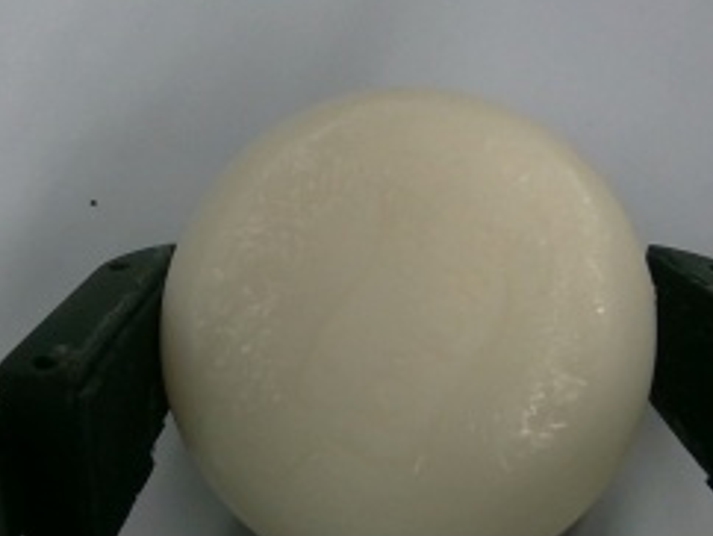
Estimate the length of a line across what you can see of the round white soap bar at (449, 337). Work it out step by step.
Physical size ~ 5.7 cm
Edges: (163, 337), (652, 337)
Size in pixels = 652 - 163 = 489 px
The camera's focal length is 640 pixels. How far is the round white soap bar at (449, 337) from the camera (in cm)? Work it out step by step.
Distance from the camera = focal length * physical size / size in pixels = 640 * 5.7 / 489 = 7.5 cm
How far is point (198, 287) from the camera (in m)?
0.075
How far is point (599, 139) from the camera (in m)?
0.121
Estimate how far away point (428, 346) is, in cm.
7.0
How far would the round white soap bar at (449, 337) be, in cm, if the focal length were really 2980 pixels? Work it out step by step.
Distance from the camera = focal length * physical size / size in pixels = 2980 * 5.7 / 489 = 34.7 cm
